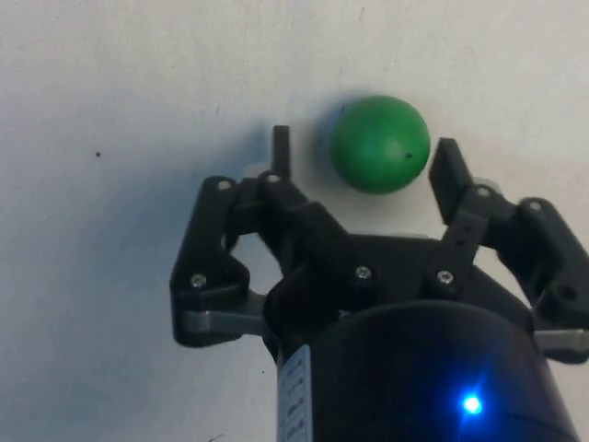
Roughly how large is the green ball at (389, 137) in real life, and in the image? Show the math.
True size ≈ 4.1 cm
Edges: (343, 179), (417, 112)
Apparent size = √((417 - 343)² + (179 - 112)²) = 100 px
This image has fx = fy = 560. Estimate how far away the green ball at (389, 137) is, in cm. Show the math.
Distance from the camera = focal length · true size / apparent size = 560 · 4.1 / 100 = 23.0 cm
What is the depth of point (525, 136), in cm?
27.5
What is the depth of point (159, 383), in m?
0.342
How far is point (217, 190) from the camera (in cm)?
18.0
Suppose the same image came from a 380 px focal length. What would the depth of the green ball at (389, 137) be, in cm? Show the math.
Distance from the camera = focal length · true size / apparent size = 380 · 4.1 / 100 = 15.6 cm
